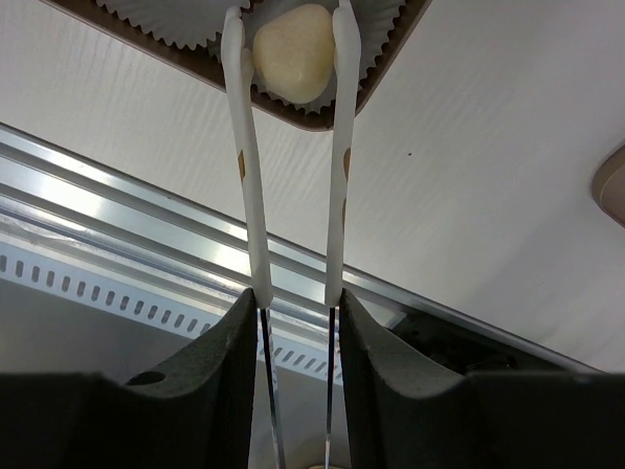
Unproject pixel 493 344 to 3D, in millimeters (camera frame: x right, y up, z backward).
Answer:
(152, -93, -343)

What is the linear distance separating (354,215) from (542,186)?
4.65 inches

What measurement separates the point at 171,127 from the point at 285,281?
0.134 metres

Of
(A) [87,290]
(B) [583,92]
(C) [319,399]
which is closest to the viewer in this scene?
(B) [583,92]

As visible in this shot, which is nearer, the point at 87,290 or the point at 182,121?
the point at 182,121

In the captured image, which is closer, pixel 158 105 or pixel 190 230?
pixel 158 105

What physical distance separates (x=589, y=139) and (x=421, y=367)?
22.5 centimetres

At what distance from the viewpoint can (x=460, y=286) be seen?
0.309 m

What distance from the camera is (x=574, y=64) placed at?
21.1cm

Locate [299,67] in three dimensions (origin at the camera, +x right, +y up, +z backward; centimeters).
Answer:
(-0.4, 5.3, -13.0)

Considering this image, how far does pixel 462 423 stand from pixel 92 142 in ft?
0.825

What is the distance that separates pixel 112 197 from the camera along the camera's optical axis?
0.837ft

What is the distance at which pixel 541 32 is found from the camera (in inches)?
7.95

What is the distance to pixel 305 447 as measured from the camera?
45.8 cm

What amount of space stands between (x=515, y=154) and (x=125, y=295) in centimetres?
28.6

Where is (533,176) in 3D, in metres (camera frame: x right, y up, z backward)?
(0.135, 0.036, -0.252)

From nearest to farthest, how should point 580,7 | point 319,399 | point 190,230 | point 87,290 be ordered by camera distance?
point 580,7
point 190,230
point 87,290
point 319,399

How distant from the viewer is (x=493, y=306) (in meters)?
0.323

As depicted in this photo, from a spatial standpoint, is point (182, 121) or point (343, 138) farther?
point (182, 121)

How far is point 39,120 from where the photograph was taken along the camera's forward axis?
0.224 meters

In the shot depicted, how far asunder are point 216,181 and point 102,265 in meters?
0.112

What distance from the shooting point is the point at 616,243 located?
28.5cm

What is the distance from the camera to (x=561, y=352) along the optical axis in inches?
14.22
